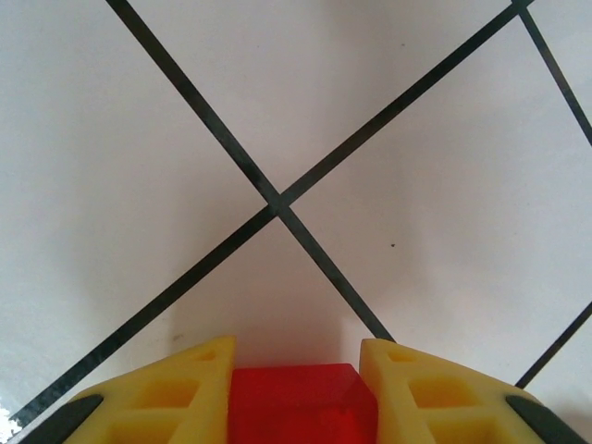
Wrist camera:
**Question:** Camera-to-spot at pixel column 388, row 343 range? Answer in a sentence.
**Answer:** I'd estimate 8.7 centimetres.

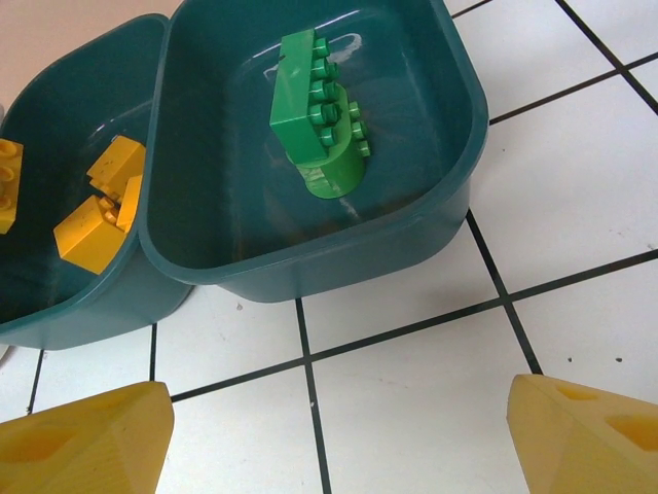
**Question:** Camera-to-spot at pixel column 657, row 206 range? Answer in a sentence.
**Answer:** I'd estimate 17.6 centimetres.

